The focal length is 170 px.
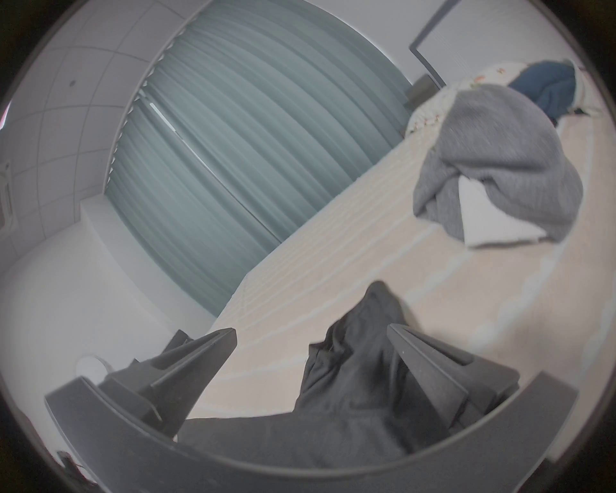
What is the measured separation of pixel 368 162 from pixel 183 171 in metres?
1.631

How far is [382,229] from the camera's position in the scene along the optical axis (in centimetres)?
29.7

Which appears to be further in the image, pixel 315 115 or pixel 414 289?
pixel 315 115

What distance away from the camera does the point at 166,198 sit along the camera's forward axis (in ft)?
4.558

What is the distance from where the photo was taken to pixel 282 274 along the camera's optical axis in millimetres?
569

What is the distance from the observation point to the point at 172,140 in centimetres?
113.3

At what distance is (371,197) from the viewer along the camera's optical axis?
0.484 meters

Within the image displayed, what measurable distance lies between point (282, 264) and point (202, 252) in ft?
4.589

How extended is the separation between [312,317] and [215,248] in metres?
1.629

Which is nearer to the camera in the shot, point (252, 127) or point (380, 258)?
point (380, 258)

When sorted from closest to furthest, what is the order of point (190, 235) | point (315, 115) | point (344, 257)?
point (344, 257) < point (315, 115) < point (190, 235)

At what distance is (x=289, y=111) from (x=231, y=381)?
4.844ft

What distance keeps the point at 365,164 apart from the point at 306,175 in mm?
457

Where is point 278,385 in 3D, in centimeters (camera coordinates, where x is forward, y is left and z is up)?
(18.2, 3.8, -18.6)

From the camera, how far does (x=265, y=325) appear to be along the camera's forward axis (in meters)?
0.356

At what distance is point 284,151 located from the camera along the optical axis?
114.4 centimetres

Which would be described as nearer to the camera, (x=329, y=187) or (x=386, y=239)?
(x=386, y=239)

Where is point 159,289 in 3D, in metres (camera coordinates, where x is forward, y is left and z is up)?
(1.686, 1.940, -0.554)

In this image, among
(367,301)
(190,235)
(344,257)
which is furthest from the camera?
(190,235)

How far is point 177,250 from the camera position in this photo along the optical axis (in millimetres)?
1655

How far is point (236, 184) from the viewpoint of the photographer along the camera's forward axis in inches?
50.40

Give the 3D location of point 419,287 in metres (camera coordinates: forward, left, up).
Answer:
(0.153, -0.119, -0.043)

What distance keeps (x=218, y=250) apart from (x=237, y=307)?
1093 mm
